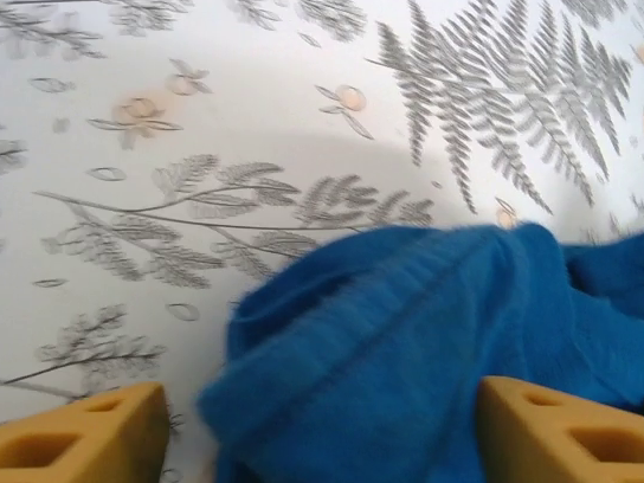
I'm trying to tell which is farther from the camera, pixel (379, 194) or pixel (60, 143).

Pixel (379, 194).

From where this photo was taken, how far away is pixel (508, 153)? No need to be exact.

0.18 m.

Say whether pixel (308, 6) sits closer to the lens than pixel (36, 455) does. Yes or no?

No.

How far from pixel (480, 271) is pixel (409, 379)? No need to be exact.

0.03 m.

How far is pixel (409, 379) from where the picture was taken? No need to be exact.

0.08 m.

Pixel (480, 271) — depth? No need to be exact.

0.10 m.

